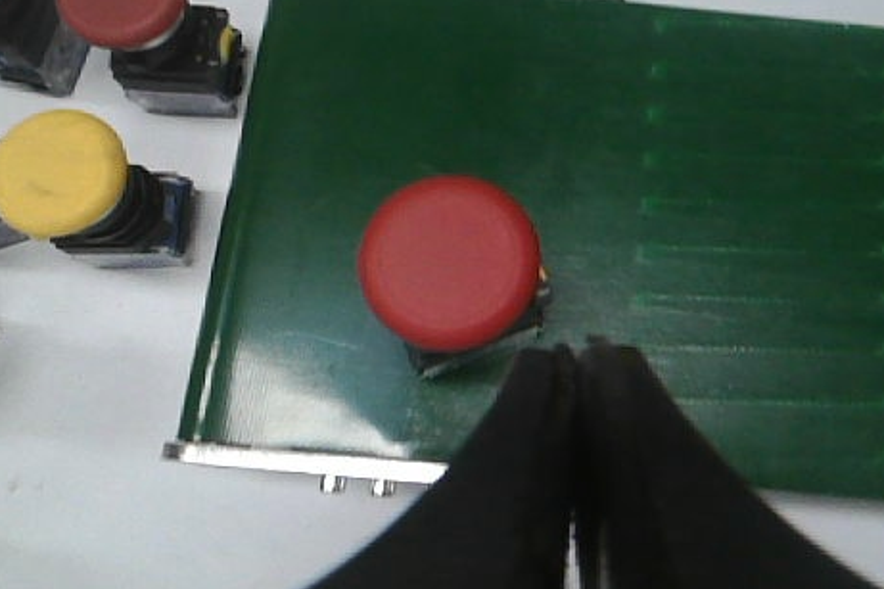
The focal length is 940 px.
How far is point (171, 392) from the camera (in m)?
0.326
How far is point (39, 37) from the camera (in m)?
0.325
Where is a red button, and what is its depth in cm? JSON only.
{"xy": [449, 256], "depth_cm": 21.8}
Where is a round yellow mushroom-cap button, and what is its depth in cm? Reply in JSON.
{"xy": [58, 169], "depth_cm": 26.8}
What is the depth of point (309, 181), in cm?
27.7
